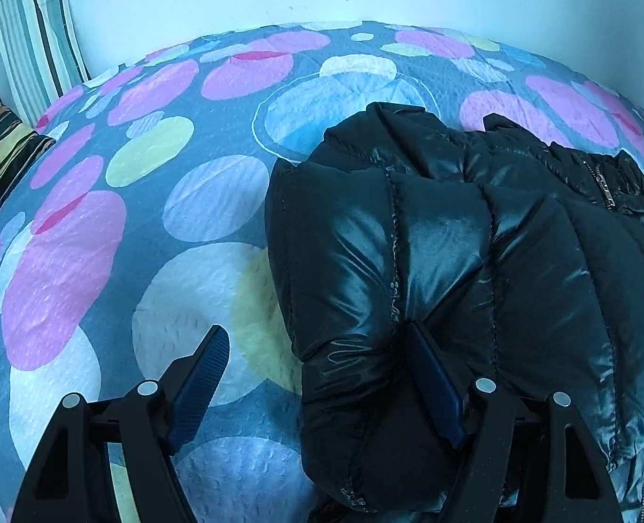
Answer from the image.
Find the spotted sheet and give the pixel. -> (96,244)
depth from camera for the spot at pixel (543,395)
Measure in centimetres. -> 7.1 cm
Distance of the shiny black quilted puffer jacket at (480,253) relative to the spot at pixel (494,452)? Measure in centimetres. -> 7.5 cm
